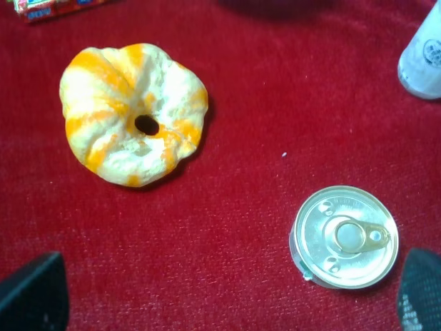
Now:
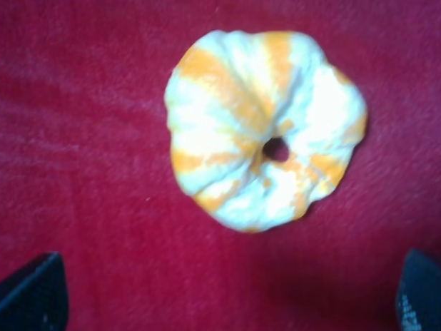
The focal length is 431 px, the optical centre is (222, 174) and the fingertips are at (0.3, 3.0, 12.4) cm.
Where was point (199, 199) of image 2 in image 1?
[89, 160]
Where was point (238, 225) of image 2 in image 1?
[122, 173]
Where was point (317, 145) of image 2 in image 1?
[175, 111]
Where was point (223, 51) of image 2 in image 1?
[96, 50]
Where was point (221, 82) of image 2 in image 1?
[94, 63]
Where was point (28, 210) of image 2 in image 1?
out of view
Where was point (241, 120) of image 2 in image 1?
[111, 86]
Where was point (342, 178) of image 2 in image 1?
[201, 142]
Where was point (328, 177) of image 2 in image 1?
[189, 137]
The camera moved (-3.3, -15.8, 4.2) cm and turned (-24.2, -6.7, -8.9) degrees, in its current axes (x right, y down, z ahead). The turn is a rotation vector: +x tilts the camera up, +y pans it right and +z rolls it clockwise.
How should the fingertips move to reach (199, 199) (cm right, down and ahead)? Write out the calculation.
Match in image 1: (89, 160)
Lens distortion: small
With the camera's turn undone = (89, 160) rotated by (24.2, 6.7, 8.9) degrees = (150, -52)
Disparity in y = -52 - 199 = -251 px
Pixels from centre = -52 - 174 = -226 px
Depth = (focal length · move down - pixels from centre · move ahead) / disparity = (431 · (-15.8) - (-226) · 4.2) / (-251) = (-6809.8 - (-949.2)) / (-251) = -5860.6 / (-251) = 23.3 cm
Right of the camera = (x - centre x) · depth / focal length = (199 - 222) · 23.3 / 431 = -1.2 cm
Down from the camera = (y - centre y) · depth / focal length = (199 - 174) · 23.3 / 431 = 1.4 cm
From the fingertips = (right, down, depth) - fingertips = (-1.2, 1.4, 23.3) - (0.3, 3.0, 12.4) = (-1.5, -1.6, 10.9) cm
Between the fingers? no
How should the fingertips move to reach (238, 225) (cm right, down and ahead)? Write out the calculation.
Match in image 1: (122, 173)
Lens distortion: small
With the camera's turn undone = (122, 173) rotated by (24.2, 6.7, 8.9) degrees = (184, -32)
Disparity in y = -32 - 225 = -257 px
Pixels from centre = -32 - 174 = -206 px
Depth = (focal length · move down - pixels from centre · move ahead) / disparity = (431 · (-15.8) - (-206) · 4.2) / (-257) = (-6809.8 - (-865.2)) / (-257) = -5944.6 / (-257) = 23.1 cm
Right of the camera = (x - centre x) · depth / focal length = (238 - 222) · 23.1 / 431 = 0.9 cm
Down from the camera = (y - centre y) · depth / focal length = (225 - 174) · 23.1 / 431 = 2.7 cm
From the fingertips = (right, down, depth) - fingertips = (0.9, 2.7, 23.1) - (0.3, 3.0, 12.4) = (0.6, -0.3, 10.7) cm
Between the fingers? no
